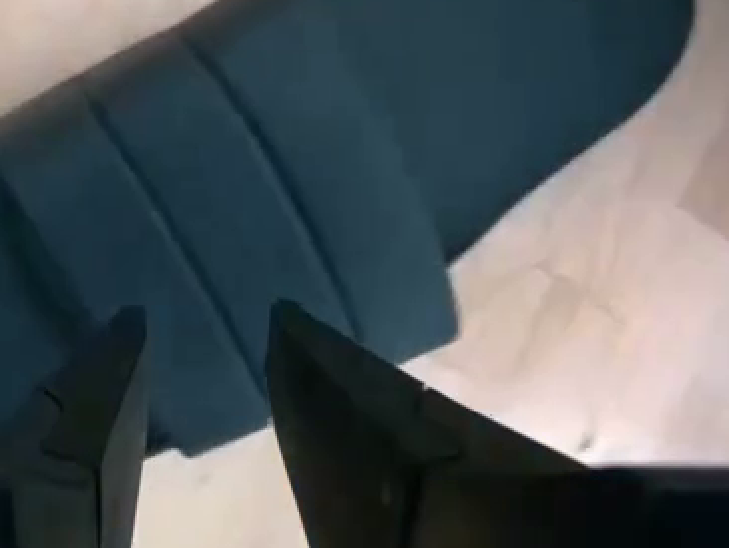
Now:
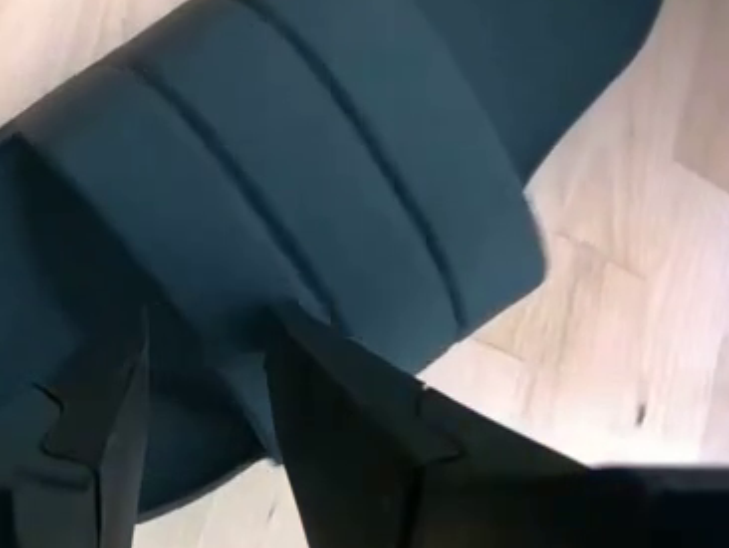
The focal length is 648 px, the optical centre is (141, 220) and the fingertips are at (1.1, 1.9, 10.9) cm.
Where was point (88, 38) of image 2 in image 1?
[89, 36]
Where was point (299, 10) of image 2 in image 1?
[246, 71]
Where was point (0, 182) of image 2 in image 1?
out of view
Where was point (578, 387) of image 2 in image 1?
[528, 408]
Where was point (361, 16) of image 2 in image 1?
[302, 86]
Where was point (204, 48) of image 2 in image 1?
[153, 99]
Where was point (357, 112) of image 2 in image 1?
[292, 178]
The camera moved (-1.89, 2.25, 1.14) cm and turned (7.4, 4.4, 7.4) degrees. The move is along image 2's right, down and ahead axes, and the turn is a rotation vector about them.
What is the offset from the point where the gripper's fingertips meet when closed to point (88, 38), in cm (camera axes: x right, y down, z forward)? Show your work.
Same point in image 1: (89, 36)
Lens distortion: small
Without the rotation = (89, 36) rotated by (-7.4, -4.4, -7.4) degrees = (23, 133)
Parallax in y = 133 - 38 = 95 px
Pixels from centre = 133 - 220 = -87 px
Depth = (focal length * move down - pixels from centre * move ahead) / parallax = (648 * 2.25 - (-87) * 1.14) / 95 = (1458 - (-99.18)) / 95 = 1557.18 / 95 = 16.4 cm
Right of the camera = (x - centre x) * depth / focal length = (88 - 141) * 16.4 / 648 = -1.3 cm
Down from the camera = (y - centre y) * depth / focal length = (38 - 220) * 16.4 / 648 = -4.6 cm
From the fingertips = (right, down, depth) - fingertips = (-1.3, -4.6, 16.4) - (1.1, 1.9, 10.9) = (-2.4, -6.5, 5.5) cm
Between the fingers? no
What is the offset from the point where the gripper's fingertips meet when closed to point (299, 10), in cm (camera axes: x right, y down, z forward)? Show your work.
Same point in image 1: (246, 71)
Lens distortion: small
Without the rotation = (246, 71) rotated by (-7.4, -4.4, -7.4) degrees = (180, 149)
Parallax in y = 149 - 10 = 139 px
Pixels from centre = 149 - 220 = -71 px
Depth = (focal length * move down - pixels from centre * move ahead) / parallax = (648 * 2.25 - (-71) * 1.14) / 139 = (1458 - (-80.94)) / 139 = 1538.94 / 139 = 11.1 cm
Right of the camera = (x - centre x) * depth / focal length = (299 - 141) * 11.1 / 648 = 2.7 cm
Down from the camera = (y - centre y) * depth / focal length = (10 - 220) * 11.1 / 648 = -3.6 cm
From the fingertips = (right, down, depth) - fingertips = (2.7, -3.6, 11.1) - (1.1, 1.9, 10.9) = (1.6, -5.5, 0.2) cm
Between the fingers? no
